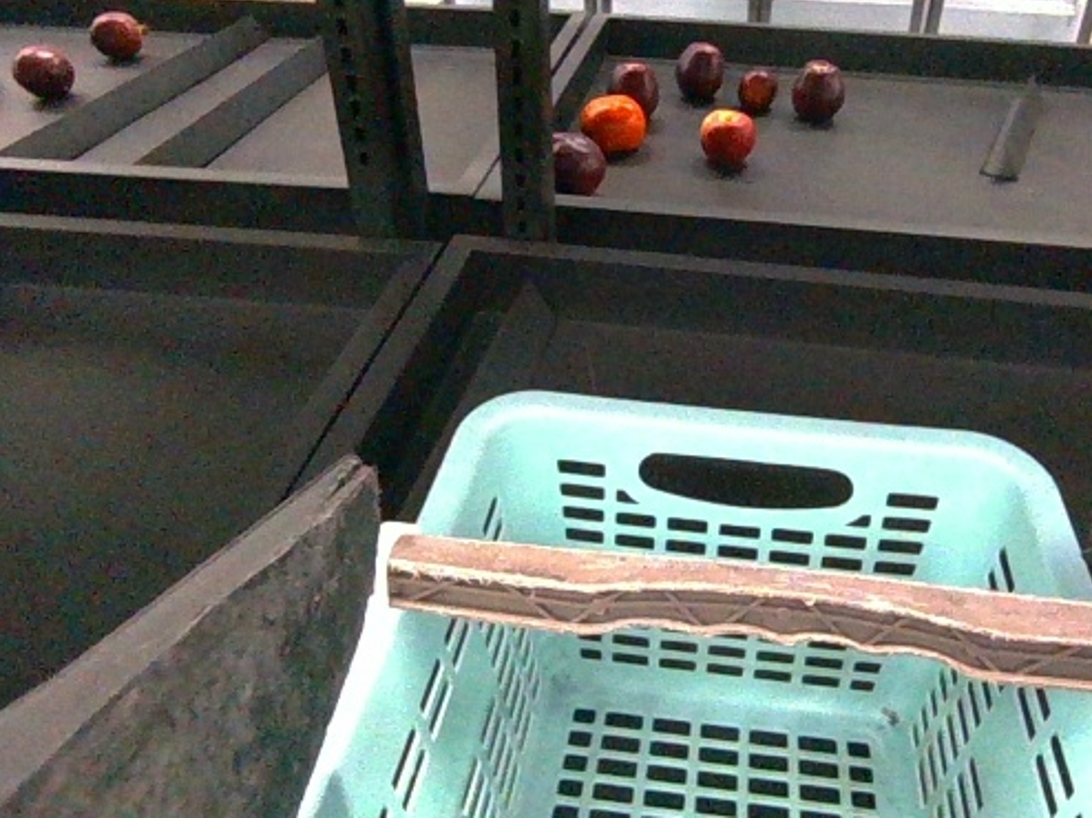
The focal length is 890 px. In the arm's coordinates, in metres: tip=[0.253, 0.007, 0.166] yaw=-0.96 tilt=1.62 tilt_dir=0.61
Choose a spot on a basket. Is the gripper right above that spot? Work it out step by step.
Basket: at (723, 421)
Where the gripper would land: below the picture
Gap right in the picture ≈ 0.036 m
Gap up in the picture ≈ 0.290 m
Picture right, in the arm's axes = (cos(yaw), sin(yaw)) = (cos(-0.96), sin(-0.96)) = (0.574, -0.819)
Picture up, in the arm's axes = (-sin(yaw), cos(yaw)) = (0.819, 0.574)
Move = gap right · picture right + gap up · picture up = 0.036 · (0.574, -0.819) + 0.290 · (0.819, 0.574) = (0.258, 0.137) m
New position = tip + move = (0.253, 0.007) + (0.258, 0.137) = (0.511, 0.144) m
Distance to move = √(0.258² + 0.137²) = 0.292 m
Lined up (within 0.02 m)? 0.292 ≥ 0.02, so no
